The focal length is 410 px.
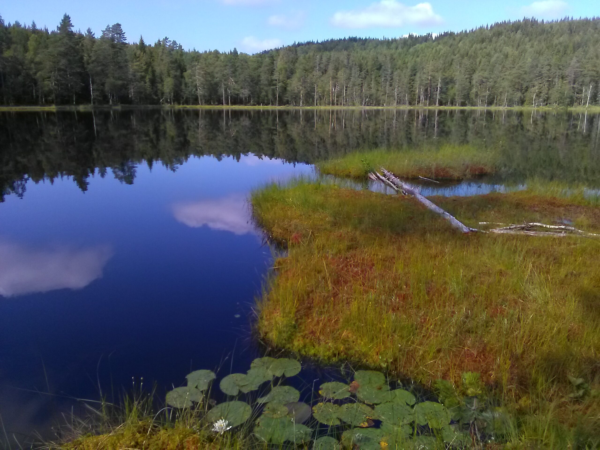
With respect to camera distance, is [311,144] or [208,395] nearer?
[208,395]

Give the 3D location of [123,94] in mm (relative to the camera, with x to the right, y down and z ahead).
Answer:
(-30919, -22907, 72438)

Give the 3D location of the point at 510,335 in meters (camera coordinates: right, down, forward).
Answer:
(2.48, 1.31, 4.87)

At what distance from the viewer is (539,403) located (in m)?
3.77

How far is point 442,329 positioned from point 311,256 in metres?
2.96

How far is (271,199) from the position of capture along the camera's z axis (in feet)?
39.2

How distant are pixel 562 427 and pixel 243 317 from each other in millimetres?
4164

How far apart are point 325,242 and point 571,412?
507 cm

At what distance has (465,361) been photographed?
15.4 feet

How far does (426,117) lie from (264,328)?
65244 millimetres

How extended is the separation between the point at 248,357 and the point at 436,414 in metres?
2.40

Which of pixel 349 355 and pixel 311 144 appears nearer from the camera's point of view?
pixel 349 355

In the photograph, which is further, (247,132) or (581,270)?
(247,132)

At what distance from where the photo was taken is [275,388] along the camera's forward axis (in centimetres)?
434

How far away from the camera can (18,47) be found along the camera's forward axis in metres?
63.2

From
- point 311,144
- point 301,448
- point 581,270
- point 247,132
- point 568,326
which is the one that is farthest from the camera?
point 247,132

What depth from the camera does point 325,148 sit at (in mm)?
26500

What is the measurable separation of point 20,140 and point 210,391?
2797cm

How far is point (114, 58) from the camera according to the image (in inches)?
2753

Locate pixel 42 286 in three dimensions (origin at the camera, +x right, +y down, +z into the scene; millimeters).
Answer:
(-4392, 1051, 7035)

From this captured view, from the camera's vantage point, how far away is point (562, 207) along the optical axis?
450 inches

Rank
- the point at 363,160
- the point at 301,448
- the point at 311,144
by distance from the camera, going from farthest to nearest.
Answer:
the point at 311,144 → the point at 363,160 → the point at 301,448

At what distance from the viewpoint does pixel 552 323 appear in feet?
16.1
